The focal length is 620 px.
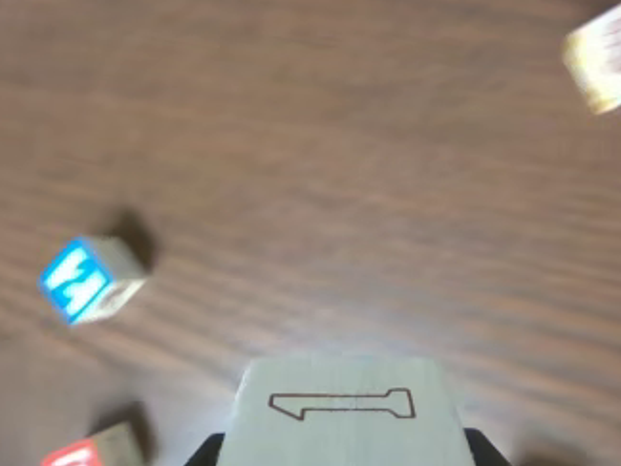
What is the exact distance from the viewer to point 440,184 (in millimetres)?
269

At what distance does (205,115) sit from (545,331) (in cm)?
18.7

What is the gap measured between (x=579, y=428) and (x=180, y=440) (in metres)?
0.19

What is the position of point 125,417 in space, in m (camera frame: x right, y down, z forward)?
(-0.095, 0.095, 0.320)

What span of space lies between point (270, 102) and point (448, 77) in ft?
0.27

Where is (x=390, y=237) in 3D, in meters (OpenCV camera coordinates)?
(0.036, 0.002, 0.276)

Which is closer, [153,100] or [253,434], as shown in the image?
[253,434]

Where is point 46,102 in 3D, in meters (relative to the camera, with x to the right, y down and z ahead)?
(-0.140, -0.070, 0.338)

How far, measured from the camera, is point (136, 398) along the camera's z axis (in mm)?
318

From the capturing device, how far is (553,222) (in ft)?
0.83

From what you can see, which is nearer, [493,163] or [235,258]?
[493,163]

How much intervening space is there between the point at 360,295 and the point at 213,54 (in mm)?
137

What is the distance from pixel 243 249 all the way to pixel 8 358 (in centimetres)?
15.4

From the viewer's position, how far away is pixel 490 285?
26.1cm

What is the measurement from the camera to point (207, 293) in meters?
0.31

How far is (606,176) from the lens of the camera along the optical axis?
0.25 meters

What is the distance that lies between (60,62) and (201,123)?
9.2cm

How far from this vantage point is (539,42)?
256 mm

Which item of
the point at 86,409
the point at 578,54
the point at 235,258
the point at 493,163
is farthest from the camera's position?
the point at 86,409

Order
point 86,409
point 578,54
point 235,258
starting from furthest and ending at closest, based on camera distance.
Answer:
point 86,409 > point 235,258 > point 578,54

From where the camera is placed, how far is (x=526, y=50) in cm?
25.8

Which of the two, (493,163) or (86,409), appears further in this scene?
(86,409)

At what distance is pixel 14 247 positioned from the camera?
0.34 m
